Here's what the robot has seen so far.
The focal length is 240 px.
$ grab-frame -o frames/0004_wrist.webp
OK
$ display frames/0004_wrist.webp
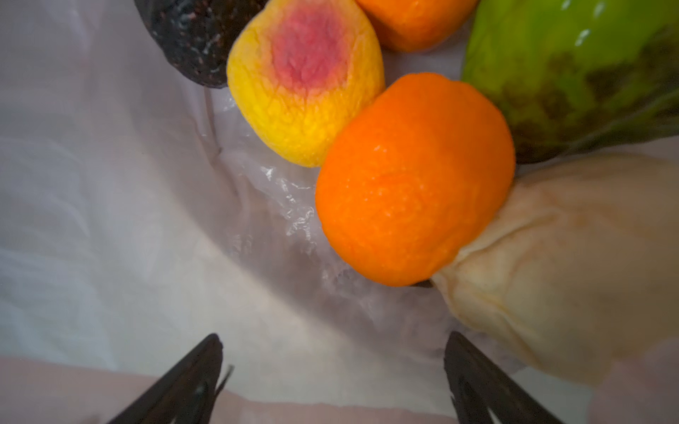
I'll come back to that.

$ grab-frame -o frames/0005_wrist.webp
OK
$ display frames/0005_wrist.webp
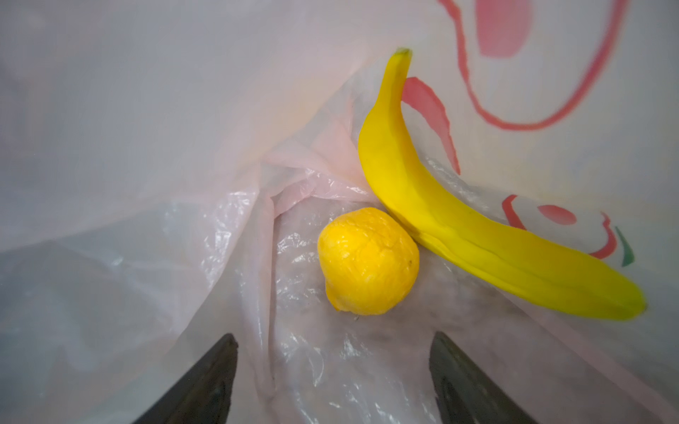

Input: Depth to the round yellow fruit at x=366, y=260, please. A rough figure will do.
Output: 11 cm
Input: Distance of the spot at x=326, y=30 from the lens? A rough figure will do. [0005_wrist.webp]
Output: 23 cm
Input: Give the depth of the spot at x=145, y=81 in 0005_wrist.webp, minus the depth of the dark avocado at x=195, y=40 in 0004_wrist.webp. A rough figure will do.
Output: 15 cm
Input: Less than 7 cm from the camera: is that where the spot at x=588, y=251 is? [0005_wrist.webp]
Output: Nope
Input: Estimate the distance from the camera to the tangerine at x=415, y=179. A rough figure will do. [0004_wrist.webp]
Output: 7 cm
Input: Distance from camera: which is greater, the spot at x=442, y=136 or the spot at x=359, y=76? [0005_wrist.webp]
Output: The spot at x=359, y=76
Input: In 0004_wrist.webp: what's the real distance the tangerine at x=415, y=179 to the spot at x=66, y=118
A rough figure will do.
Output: 23 cm
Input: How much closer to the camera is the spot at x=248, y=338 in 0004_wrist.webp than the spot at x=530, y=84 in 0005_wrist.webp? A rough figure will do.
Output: 3 cm
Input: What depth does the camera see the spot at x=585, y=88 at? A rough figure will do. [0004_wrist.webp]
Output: 6 cm
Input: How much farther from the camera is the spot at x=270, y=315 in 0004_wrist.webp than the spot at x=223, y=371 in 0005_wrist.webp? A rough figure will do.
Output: 6 cm
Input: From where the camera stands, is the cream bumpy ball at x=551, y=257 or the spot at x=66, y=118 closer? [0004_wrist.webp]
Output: The cream bumpy ball at x=551, y=257
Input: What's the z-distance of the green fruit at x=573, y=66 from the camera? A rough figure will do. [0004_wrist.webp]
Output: 6 cm
